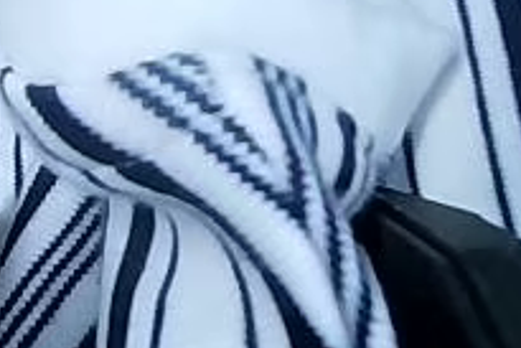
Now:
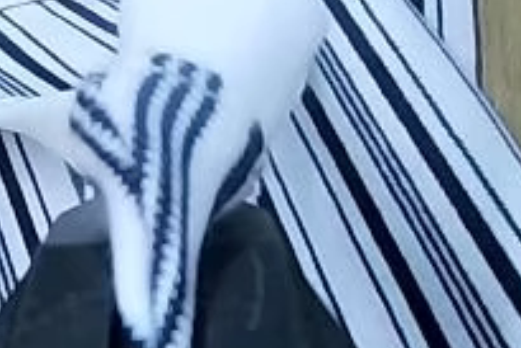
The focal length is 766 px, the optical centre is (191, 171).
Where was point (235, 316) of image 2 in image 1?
on the gripper
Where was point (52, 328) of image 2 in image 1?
on the gripper
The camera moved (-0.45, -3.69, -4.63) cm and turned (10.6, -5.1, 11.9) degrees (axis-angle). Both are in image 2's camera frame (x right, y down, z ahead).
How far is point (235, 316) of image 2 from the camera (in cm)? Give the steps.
Same point in image 1: it moves with the camera, so can't triangulate
Depth by eye ~ 6.6 cm
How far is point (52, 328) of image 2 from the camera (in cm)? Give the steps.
Same point in image 1: it moves with the camera, so can't triangulate
Depth by eye ~ 6.5 cm
